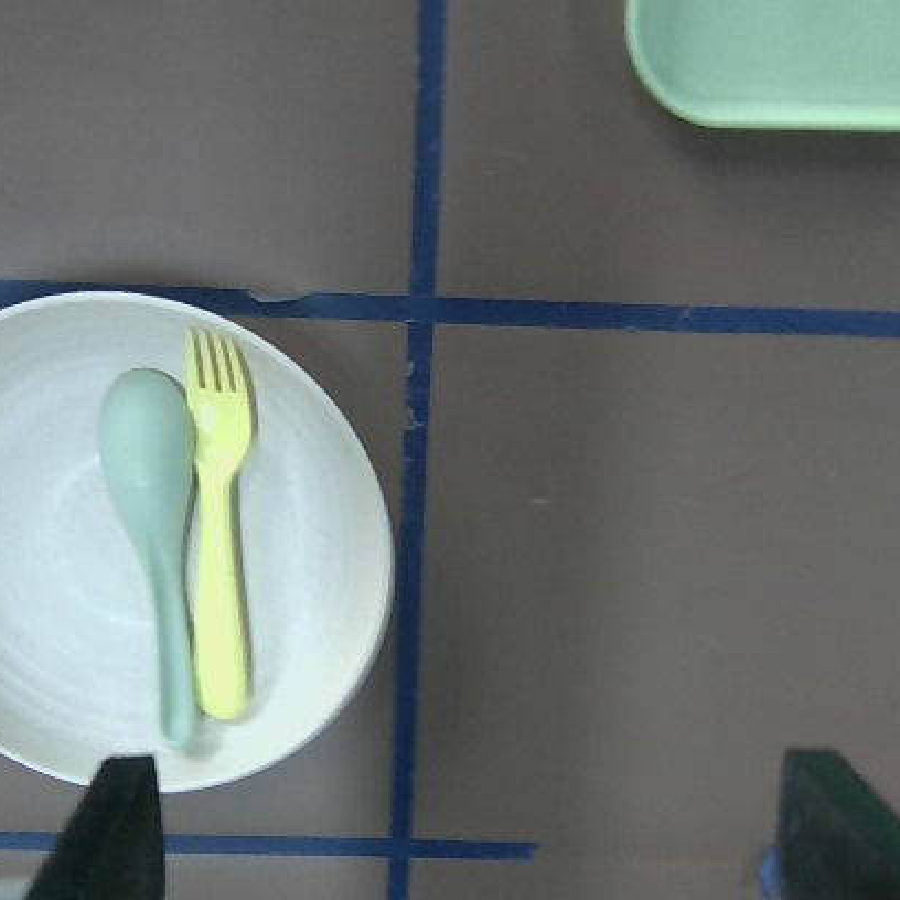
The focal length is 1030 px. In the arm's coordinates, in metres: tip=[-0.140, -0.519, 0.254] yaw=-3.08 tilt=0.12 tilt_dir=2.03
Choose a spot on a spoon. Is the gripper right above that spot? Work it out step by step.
Spoon: at (146, 429)
Where the gripper would land: (406, 423)
Gap right in the picture: about -0.098 m
Gap up in the picture: about 0.004 m
Picture right, in the arm's axes = (cos(yaw), sin(yaw)) = (cos(-3.08), sin(-3.08)) = (-0.998, -0.062)
Picture up, in the arm's axes = (-sin(yaw), cos(yaw)) = (0.062, -0.998)
Move = gap right * picture right + gap up * picture up = -0.098 * (-0.998, -0.062) + 0.004 * (0.062, -0.998) = (0.098, 0.002) m
Target = tip + move = (-0.140, -0.519) + (0.098, 0.002) = (-0.042, -0.517) m
Length of the move = sqrt(0.098^2 + 0.002^2) = 0.098 m
Lined up (within 0.02 m)? 0.098 >= 0.02, so no
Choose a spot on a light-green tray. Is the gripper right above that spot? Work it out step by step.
Light-green tray: at (740, 65)
Where the gripper would land: (406, 423)
Gap right in the picture: about 0.119 m
Gap up in the picture: about 0.126 m
Picture right, in the arm's axes = (cos(yaw), sin(yaw)) = (cos(-3.08), sin(-3.08)) = (-0.998, -0.062)
Picture up, in the arm's axes = (-sin(yaw), cos(yaw)) = (0.062, -0.998)
Move = gap right * picture right + gap up * picture up = 0.119 * (-0.998, -0.062) + 0.126 * (0.062, -0.998) = (-0.111, -0.133) m
Target = tip + move = (-0.140, -0.519) + (-0.111, -0.133) = (-0.251, -0.652) m
Length of the move = sqrt((-0.111)^2 + (-0.133)^2) = 0.173 m
Lined up (within 0.02 m)? 0.173 >= 0.02, so no
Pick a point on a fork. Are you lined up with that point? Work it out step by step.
Fork: at (221, 402)
Where the gripper would land: (406, 423)
Gap right in the picture: about -0.069 m
Gap up in the picture: about 0.013 m
Picture right, in the arm's axes = (cos(yaw), sin(yaw)) = (cos(-3.08), sin(-3.08)) = (-0.998, -0.062)
Picture up, in the arm's axes = (-sin(yaw), cos(yaw)) = (0.062, -0.998)
Move = gap right * picture right + gap up * picture up = -0.069 * (-0.998, -0.062) + 0.013 * (0.062, -0.998) = (0.070, -0.009) m
Target = tip + move = (-0.140, -0.519) + (0.070, -0.009) = (-0.070, -0.528) m
Length of the move = sqrt(0.070^2 + (-0.009)^2) = 0.071 m
Lined up (within 0.02 m)? 0.071 >= 0.02, so no
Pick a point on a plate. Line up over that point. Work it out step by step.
Plate: at (1, 568)
Where the gripper would land: (406, 423)
Gap right in the picture: about -0.164 m
Gap up in the picture: about -0.054 m
Picture right, in the arm's axes = (cos(yaw), sin(yaw)) = (cos(-3.08), sin(-3.08)) = (-0.998, -0.062)
Picture up, in the arm's axes = (-sin(yaw), cos(yaw)) = (0.062, -0.998)
Move = gap right * picture right + gap up * picture up = -0.164 * (-0.998, -0.062) + (-0.054) * (0.062, -0.998) = (0.160, 0.064) m
Target = tip + move = (-0.140, -0.519) + (0.160, 0.064) = (0.020, -0.455) m
Length of the move = sqrt(0.160^2 + 0.064^2) = 0.172 m
Lined up before moving (within 0.02 m)? 0.172 >= 0.02, so no
